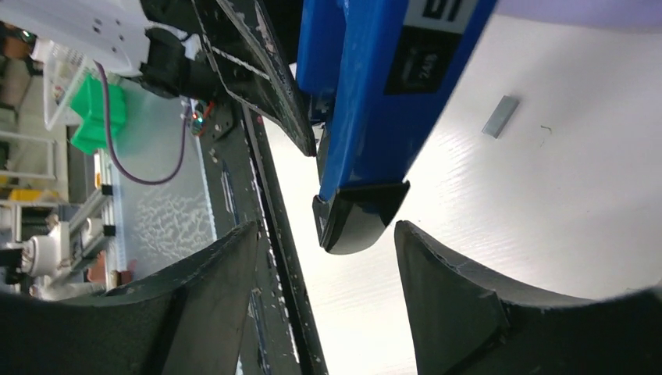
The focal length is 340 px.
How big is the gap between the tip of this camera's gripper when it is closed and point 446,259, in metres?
0.063

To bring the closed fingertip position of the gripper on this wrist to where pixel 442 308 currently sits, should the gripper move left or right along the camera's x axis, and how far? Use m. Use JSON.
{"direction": "right", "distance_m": 0.032}

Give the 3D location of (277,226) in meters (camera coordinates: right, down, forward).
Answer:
(-0.073, 0.053, 0.475)

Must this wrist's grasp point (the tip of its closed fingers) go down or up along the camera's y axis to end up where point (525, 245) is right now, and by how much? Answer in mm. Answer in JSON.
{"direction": "down", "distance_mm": 31}

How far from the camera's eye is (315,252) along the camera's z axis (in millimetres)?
422

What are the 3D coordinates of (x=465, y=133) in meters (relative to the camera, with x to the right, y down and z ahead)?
(0.130, -0.053, 0.321)

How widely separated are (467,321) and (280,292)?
0.404m

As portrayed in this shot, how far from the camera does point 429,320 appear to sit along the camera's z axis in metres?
0.100

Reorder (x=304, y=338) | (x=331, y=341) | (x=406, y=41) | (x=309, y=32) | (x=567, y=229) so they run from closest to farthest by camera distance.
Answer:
(x=406, y=41) → (x=309, y=32) → (x=567, y=229) → (x=331, y=341) → (x=304, y=338)

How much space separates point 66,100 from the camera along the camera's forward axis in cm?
84.5

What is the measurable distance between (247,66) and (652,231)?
0.289 m

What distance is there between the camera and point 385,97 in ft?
0.255

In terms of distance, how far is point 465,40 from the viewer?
0.069 meters

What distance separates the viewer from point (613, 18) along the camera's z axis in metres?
0.253

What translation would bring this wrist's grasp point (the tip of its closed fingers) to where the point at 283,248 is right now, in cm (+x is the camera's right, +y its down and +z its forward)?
(-6.1, 6.6, 31.5)

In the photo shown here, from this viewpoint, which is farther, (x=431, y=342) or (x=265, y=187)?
(x=265, y=187)

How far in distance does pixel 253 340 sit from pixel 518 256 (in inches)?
14.08

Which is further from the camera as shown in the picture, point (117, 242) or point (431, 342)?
point (117, 242)

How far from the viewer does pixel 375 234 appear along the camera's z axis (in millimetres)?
141

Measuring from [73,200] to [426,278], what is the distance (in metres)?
4.549

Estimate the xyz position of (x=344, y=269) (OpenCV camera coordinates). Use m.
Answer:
(0.018, 0.094, 0.393)

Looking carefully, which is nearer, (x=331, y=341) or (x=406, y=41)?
(x=406, y=41)

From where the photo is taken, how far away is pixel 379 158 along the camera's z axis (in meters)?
0.098

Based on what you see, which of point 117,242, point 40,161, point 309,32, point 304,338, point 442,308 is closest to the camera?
point 442,308

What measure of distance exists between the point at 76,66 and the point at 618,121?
106.5cm

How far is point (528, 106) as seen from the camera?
0.290 metres

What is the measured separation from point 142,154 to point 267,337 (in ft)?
1.736
